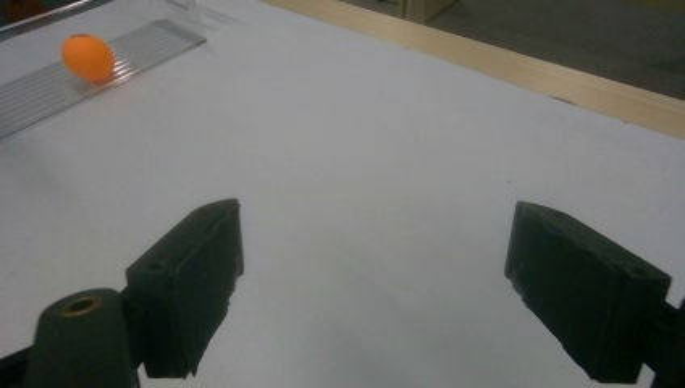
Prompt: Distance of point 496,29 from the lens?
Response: 1725 millimetres.

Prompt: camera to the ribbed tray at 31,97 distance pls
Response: 325 millimetres.

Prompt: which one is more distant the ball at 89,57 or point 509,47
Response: Point 509,47.

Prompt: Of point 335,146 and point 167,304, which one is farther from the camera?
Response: Point 335,146.

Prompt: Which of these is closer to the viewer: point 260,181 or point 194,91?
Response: Point 260,181.

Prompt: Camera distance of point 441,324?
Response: 181 millimetres.

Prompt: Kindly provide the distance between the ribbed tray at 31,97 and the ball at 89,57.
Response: 71 millimetres.

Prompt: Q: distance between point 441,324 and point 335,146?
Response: 148 millimetres.

